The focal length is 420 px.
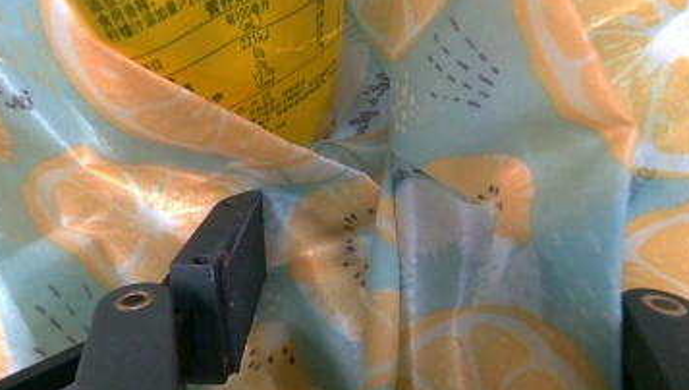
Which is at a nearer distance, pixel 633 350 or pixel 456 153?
pixel 633 350

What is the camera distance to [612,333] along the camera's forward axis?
69 millimetres

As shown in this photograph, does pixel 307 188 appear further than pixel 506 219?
Yes

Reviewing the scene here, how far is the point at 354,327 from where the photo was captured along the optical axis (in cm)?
9.7

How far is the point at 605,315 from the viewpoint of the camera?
70 millimetres

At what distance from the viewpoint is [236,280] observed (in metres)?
0.079

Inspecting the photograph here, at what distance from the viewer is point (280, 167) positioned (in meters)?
0.098

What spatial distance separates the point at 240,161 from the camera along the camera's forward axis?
3.80 inches

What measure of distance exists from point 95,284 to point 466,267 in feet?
0.275

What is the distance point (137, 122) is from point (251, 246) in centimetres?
3.5

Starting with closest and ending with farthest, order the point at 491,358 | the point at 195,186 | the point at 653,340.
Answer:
the point at 653,340
the point at 491,358
the point at 195,186

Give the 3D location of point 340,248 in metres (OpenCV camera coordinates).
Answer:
(-0.001, 0.014, 0.109)

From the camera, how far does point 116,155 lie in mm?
94

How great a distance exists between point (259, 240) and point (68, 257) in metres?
0.046

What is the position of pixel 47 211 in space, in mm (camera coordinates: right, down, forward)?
(-70, 4, 96)

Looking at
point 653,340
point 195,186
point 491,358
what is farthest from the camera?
point 195,186

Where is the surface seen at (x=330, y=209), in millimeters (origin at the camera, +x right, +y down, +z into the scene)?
(-4, 4, 107)

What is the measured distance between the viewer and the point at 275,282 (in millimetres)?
108

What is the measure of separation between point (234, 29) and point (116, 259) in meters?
0.060

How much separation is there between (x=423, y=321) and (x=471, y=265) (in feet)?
0.050

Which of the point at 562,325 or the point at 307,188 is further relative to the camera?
the point at 307,188

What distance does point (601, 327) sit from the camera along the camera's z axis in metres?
0.071

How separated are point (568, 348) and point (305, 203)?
0.064m
